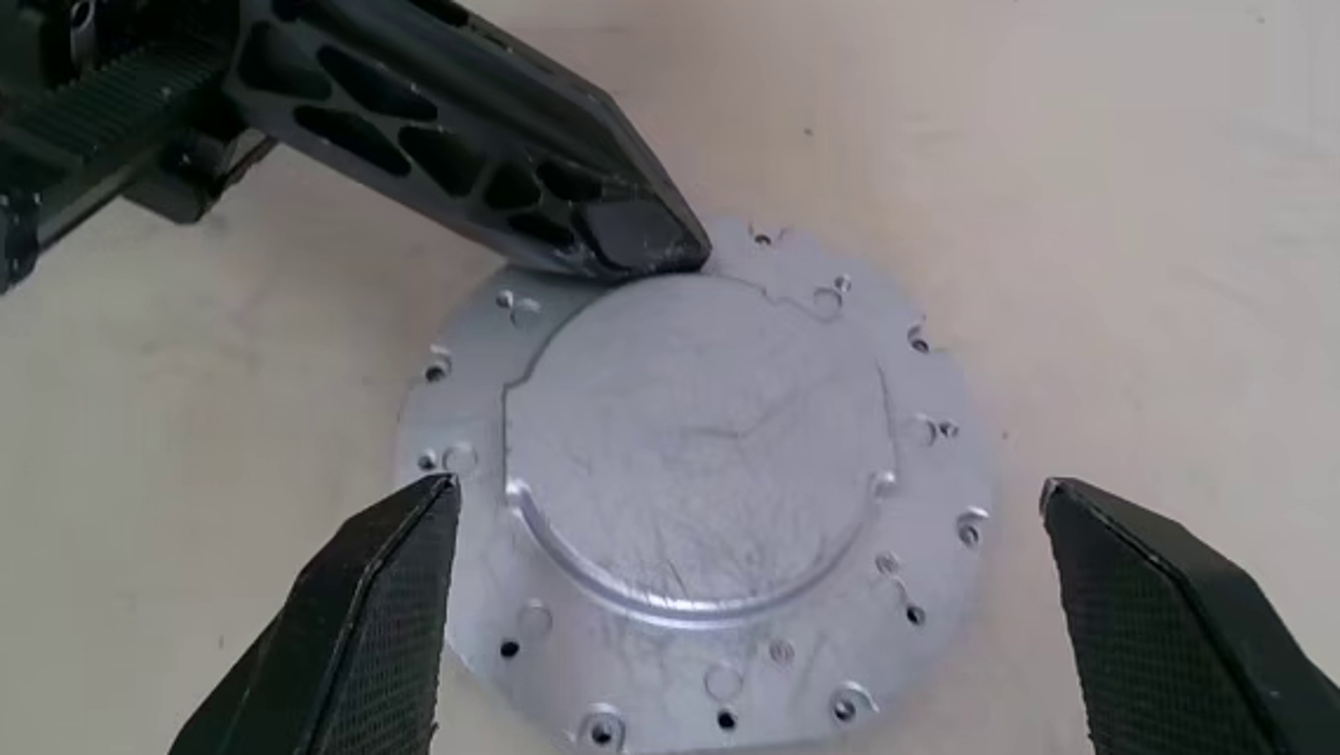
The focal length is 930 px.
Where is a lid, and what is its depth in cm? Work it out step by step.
Location: (697, 492)
Opposite edges: (644, 280), (771, 745)
Size in pixels = √((771 − 644)² + (745 − 280)²) = 482 px
Actual size ≈ 7.7 cm
Distance from the camera = focal length × actual size ÷ size in pixels = 930 × 7.7 ÷ 482 = 14.9 cm
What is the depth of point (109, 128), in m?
0.107
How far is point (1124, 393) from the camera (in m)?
0.179
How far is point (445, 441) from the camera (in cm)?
15.2
